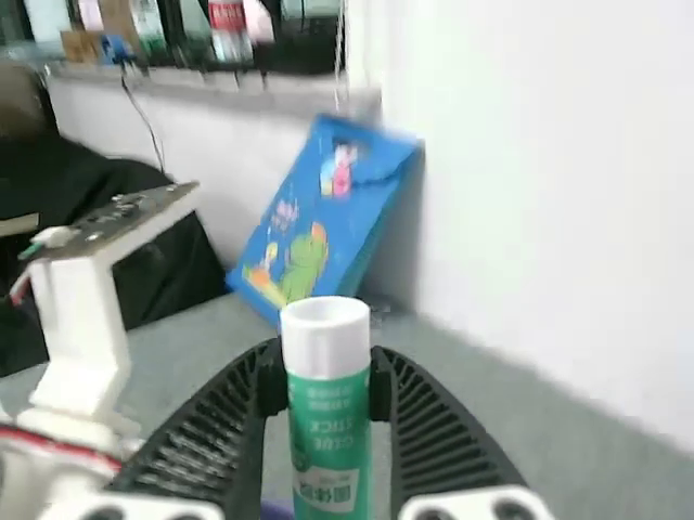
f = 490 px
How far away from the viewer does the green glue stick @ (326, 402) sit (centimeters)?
11.6 cm

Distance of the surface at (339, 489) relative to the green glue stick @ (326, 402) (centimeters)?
2.5 cm

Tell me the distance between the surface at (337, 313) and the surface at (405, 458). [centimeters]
4.4 cm

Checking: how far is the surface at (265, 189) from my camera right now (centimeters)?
91.4 cm

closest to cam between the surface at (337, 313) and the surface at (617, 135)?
the surface at (337, 313)

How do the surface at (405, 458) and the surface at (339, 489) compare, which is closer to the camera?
the surface at (405, 458)

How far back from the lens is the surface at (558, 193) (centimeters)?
46.0 cm

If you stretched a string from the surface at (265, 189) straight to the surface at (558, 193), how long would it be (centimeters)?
58.5 cm

